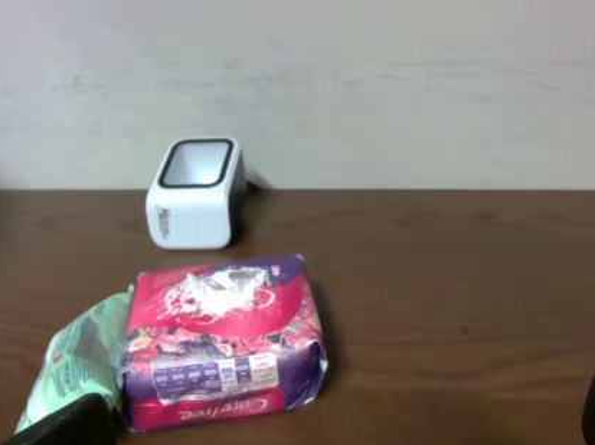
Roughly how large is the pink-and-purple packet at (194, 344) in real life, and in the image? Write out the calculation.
Actual span ~ 12.0 cm
Edges: (124, 355), (319, 326)
Span in the image = sqrt((319 - 124)**2 + (355 - 326)**2) = 197 px
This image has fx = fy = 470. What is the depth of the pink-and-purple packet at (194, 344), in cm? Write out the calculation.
Depth = focal length * actual span / span in the image = 470 * 12.0 / 197 = 28.6 cm
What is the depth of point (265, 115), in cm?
57.1
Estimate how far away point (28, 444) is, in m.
0.071
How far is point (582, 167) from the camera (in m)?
0.562
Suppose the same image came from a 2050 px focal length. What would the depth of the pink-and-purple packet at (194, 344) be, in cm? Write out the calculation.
Depth = focal length * actual span / span in the image = 2050 * 12.0 / 197 = 124.9 cm
